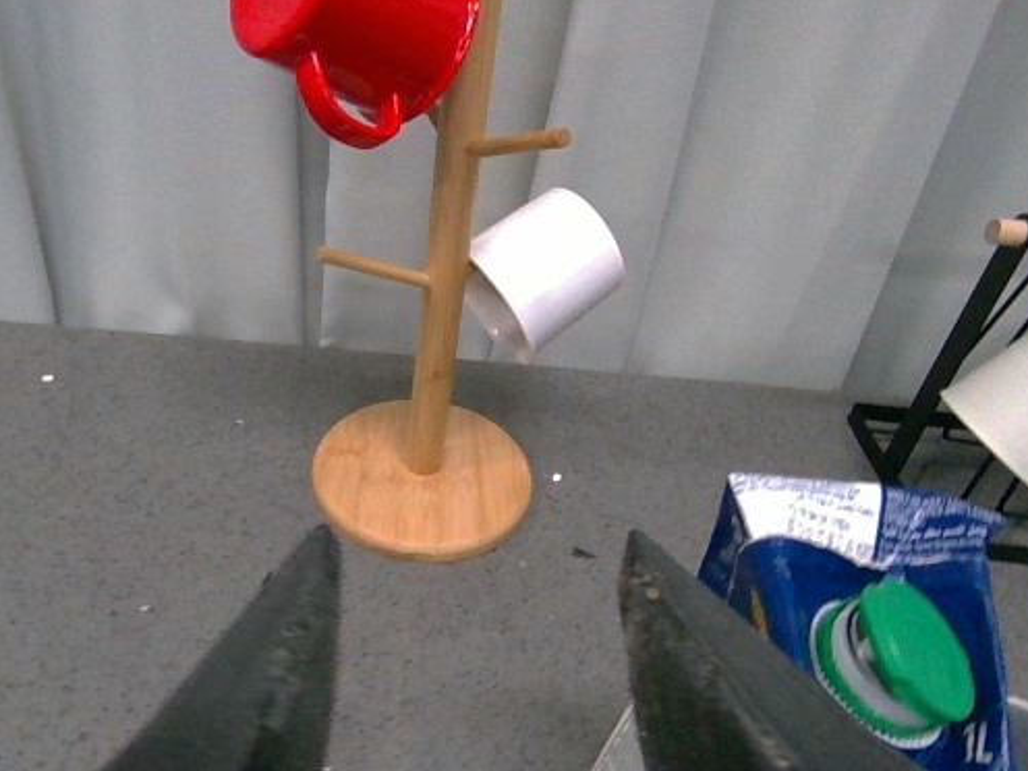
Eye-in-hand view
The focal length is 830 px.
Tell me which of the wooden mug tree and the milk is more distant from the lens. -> The wooden mug tree.
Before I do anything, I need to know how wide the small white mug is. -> 0.061 m.
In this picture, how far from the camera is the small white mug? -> 0.401 m.
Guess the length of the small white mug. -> 0.088 m.
